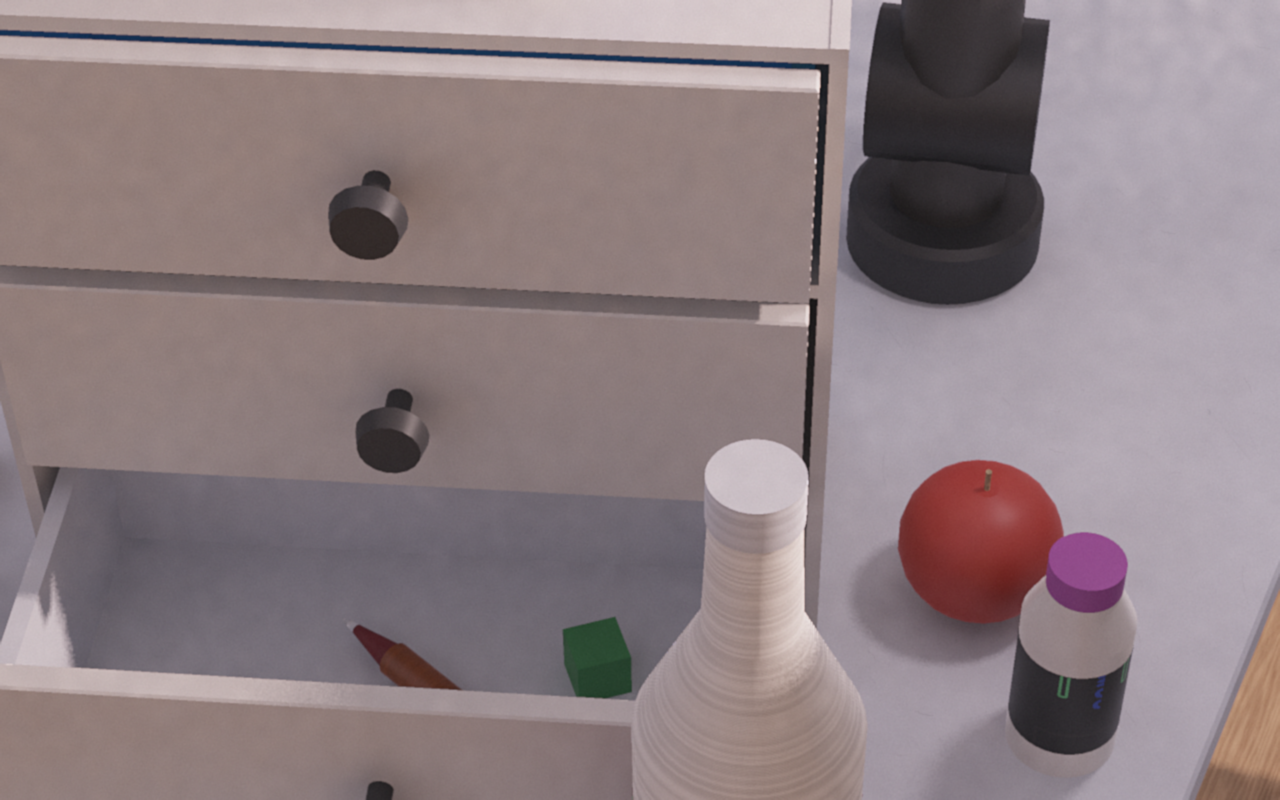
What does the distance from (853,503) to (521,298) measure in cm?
26.7

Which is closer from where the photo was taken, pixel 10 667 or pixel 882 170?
pixel 10 667

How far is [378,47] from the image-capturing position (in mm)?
1036

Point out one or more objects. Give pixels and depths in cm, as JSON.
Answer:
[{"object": "cube", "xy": [597, 659], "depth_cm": 105.4}]

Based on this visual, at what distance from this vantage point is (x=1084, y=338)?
123.3 centimetres

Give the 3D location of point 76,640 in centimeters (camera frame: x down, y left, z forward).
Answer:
(9.9, 23.2, 106.8)

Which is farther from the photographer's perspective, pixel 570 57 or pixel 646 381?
pixel 570 57

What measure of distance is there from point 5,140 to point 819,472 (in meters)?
0.329

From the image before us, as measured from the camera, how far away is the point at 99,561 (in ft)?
3.597

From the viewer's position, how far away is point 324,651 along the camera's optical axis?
42.84 inches

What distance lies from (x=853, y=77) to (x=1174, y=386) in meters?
0.273

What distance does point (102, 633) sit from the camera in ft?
3.598

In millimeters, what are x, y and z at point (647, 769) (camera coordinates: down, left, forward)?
(117, -2, 822)

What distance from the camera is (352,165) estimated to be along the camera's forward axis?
89.9cm

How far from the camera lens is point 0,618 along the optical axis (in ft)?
3.660

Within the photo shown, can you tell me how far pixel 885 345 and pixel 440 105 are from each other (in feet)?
1.328

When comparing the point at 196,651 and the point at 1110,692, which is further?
the point at 196,651

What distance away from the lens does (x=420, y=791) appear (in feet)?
3.209
